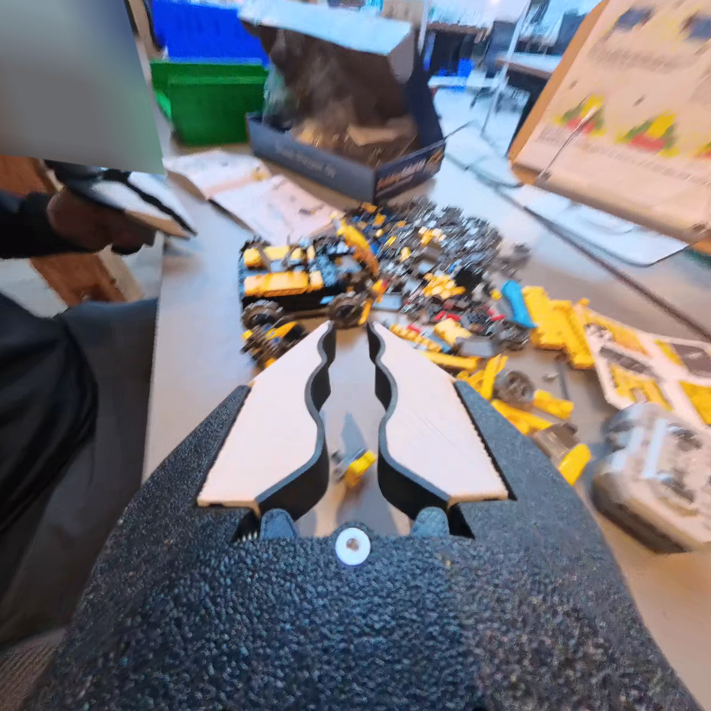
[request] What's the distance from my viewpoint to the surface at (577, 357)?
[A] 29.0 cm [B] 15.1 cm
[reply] A
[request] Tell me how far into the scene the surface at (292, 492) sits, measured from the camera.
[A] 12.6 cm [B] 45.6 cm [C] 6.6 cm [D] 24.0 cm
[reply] C
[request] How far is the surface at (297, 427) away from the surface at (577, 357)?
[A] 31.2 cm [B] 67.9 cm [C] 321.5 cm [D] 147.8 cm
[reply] A
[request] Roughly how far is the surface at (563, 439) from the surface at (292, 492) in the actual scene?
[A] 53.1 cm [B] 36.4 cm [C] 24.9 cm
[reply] C
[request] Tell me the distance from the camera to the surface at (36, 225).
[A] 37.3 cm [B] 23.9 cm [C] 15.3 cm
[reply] A
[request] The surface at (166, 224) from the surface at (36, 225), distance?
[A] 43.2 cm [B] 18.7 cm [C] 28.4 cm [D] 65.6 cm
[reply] B
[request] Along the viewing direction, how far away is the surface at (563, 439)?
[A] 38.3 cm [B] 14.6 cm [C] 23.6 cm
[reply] C
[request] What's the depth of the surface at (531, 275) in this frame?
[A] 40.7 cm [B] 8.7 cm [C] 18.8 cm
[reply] A
